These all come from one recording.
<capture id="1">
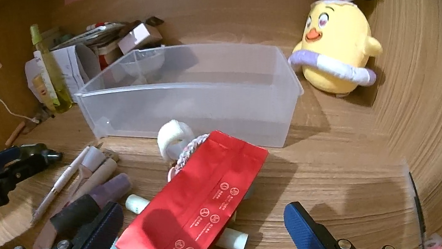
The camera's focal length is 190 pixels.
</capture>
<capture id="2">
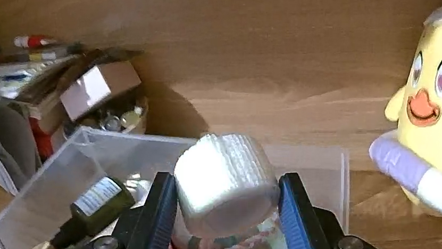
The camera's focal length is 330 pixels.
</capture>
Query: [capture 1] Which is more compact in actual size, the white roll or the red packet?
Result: the white roll
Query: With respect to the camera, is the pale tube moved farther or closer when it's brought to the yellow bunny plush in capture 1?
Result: farther
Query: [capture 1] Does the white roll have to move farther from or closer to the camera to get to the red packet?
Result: closer
